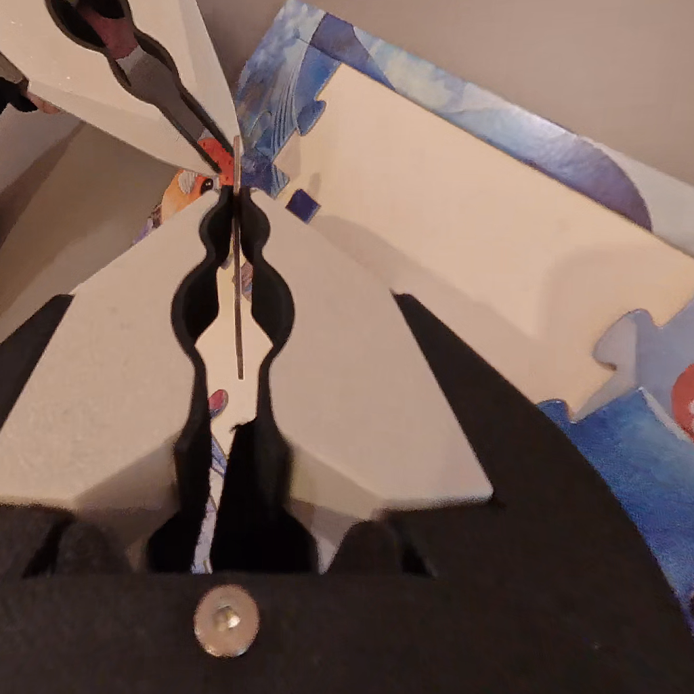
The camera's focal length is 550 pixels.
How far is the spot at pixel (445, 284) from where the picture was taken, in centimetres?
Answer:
17.0 cm
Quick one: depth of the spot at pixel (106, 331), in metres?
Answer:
0.082 m
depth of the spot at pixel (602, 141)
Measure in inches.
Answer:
6.0 in
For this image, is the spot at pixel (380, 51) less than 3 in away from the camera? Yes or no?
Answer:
no
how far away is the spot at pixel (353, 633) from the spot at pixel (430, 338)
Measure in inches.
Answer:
1.9 in
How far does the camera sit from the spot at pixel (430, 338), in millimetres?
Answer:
92 mm
